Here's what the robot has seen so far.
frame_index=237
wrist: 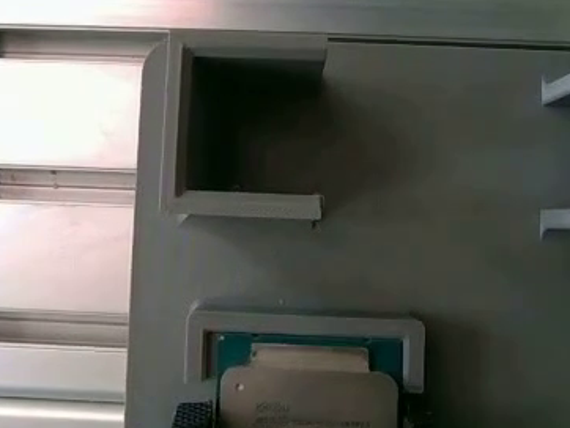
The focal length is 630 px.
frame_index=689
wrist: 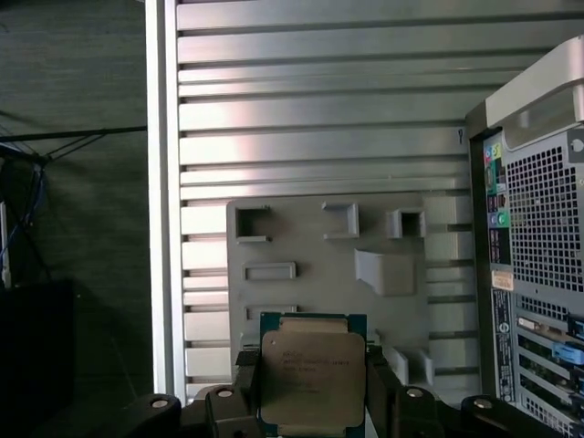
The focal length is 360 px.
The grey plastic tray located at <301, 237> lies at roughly 402 millimetres from the camera.
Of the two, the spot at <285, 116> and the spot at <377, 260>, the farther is the spot at <285, 116>.
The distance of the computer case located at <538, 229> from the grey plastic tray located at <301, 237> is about 222 millimetres.
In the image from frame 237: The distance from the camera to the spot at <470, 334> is 166 millimetres.
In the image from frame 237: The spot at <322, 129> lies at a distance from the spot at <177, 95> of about 50 millimetres.
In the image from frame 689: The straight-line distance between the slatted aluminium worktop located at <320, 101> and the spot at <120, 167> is 1087 millimetres.
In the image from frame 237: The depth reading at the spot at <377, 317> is 161 millimetres.
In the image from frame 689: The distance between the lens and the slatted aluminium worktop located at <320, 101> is 415 millimetres.
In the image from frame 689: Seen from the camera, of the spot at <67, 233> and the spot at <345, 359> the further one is the spot at <67, 233>.
